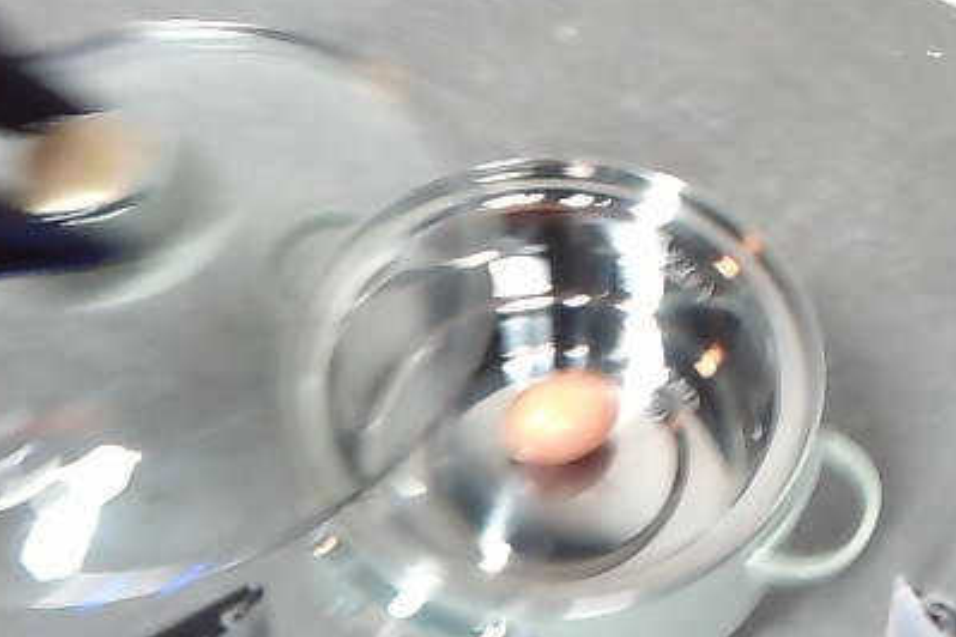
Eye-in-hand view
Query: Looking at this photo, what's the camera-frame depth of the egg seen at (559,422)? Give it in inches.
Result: 20.5 inches.
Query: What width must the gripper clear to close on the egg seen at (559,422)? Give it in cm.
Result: 5.6 centimetres.
